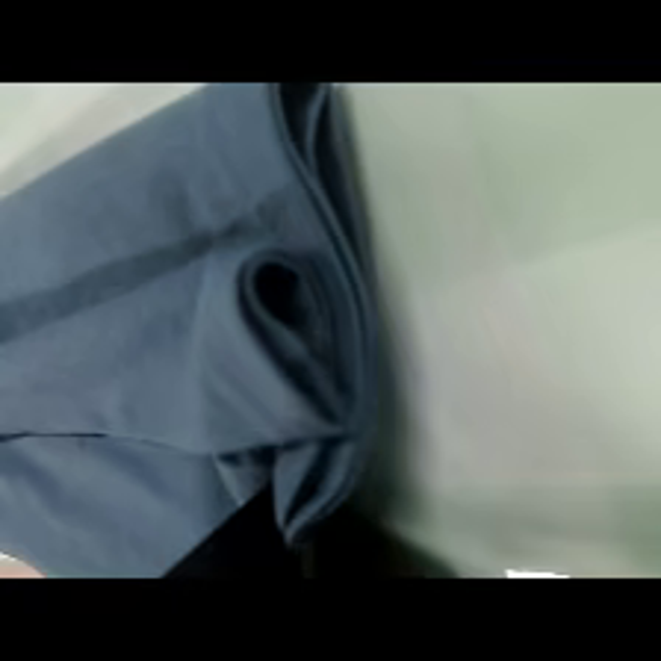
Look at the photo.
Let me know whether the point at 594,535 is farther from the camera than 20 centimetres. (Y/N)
N
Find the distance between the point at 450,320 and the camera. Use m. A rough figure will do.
0.13 metres
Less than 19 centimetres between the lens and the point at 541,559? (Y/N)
Y
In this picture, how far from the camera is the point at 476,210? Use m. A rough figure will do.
0.12 metres
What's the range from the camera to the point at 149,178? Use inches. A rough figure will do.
6 inches
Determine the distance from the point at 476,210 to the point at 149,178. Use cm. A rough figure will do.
8 centimetres
